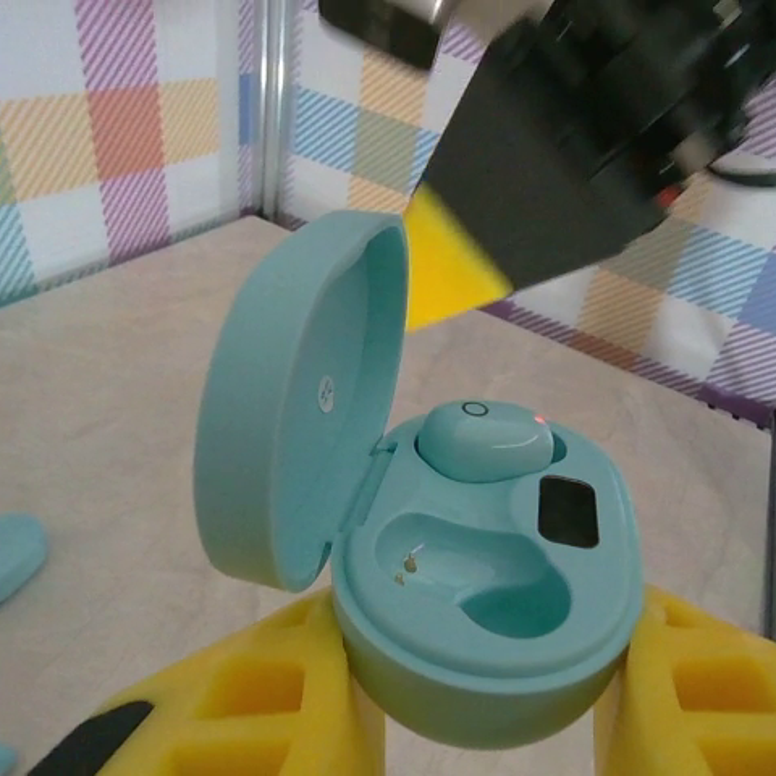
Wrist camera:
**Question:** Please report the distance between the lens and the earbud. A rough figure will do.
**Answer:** 9 centimeters

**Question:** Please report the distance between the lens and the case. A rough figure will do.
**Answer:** 6 centimeters

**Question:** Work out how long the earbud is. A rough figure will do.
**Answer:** 2 centimeters

